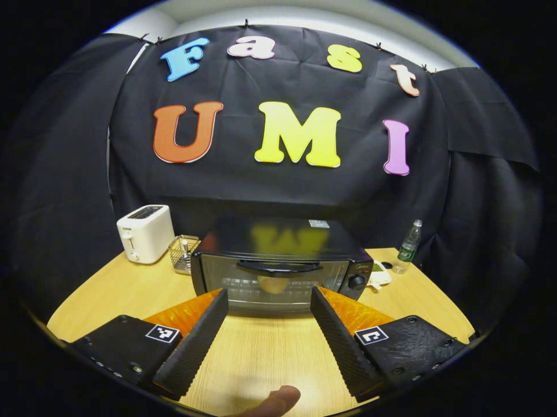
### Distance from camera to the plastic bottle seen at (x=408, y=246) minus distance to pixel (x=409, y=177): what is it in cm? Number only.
-22.1

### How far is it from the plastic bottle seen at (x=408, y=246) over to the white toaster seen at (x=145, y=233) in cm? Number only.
77.0

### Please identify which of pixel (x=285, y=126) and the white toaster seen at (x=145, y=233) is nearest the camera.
white toaster seen at (x=145, y=233)

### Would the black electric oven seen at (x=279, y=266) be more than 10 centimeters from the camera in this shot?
yes

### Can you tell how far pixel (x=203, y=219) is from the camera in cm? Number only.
66.6

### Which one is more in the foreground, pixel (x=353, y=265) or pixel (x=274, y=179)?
pixel (x=353, y=265)

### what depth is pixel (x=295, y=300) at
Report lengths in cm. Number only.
31.8

